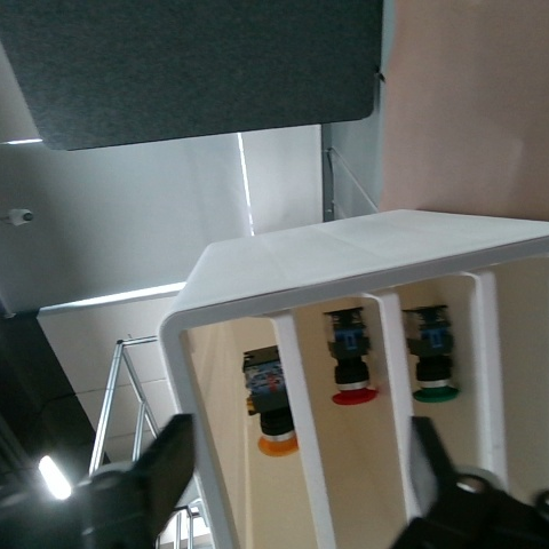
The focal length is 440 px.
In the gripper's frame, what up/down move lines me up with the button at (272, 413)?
down by 2.1 inches

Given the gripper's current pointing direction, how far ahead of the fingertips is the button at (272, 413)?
6.4 inches

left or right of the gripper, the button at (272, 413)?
left

